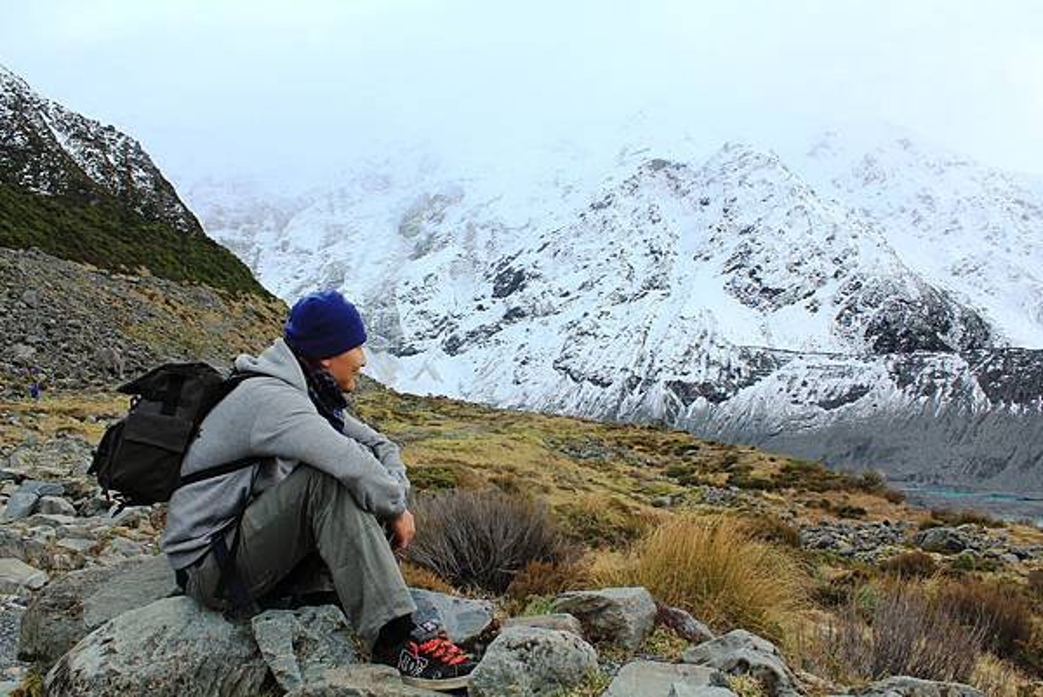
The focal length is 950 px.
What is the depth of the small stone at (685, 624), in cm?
537.5
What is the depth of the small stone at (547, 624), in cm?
469.5
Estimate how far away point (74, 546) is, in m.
7.734
